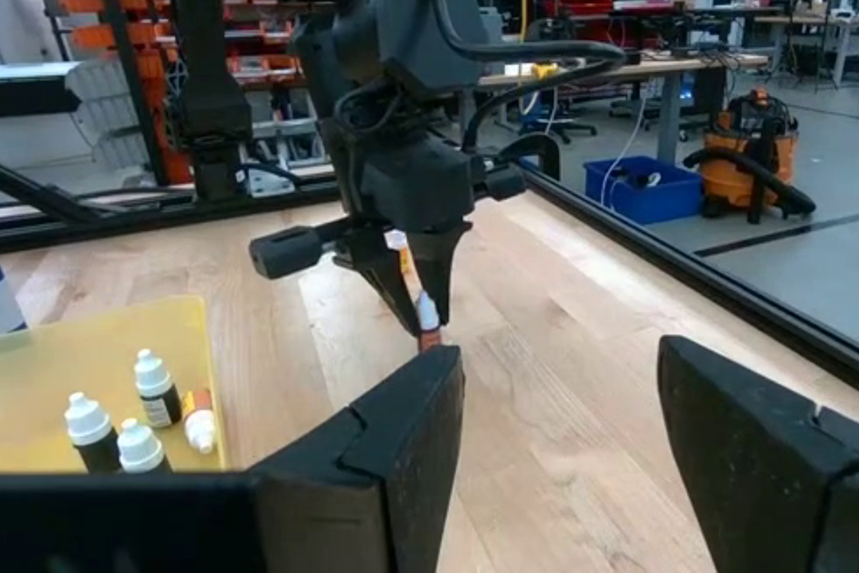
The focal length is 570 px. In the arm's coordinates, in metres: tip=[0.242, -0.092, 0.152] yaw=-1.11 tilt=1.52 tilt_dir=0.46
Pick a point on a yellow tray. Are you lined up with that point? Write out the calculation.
Yellow tray: at (16, 372)
Going straight down, the gripper lands: below the image
Gap right in the image ≈ -0.288 m
Gap up in the image ≈ 0.170 m
Image right, in the arm's axes = (cos(yaw), sin(yaw)) = (cos(-1.11), sin(-1.11)) = (0.445, -0.896)
Image up, in the arm's axes = (-sin(yaw), cos(yaw)) = (0.896, 0.445)
Move = gap right · image right + gap up · image up = -0.288 · (0.445, -0.896) + 0.170 · (0.896, 0.445) = (0.024, 0.334) m
Goal = tip + move = (0.242, -0.092) + (0.024, 0.334) = (0.266, 0.242) m
Distance to move = √(0.024² + 0.334²) = 0.335 m
Lined up (within 0.02 m)? 0.335 ≥ 0.02, so no
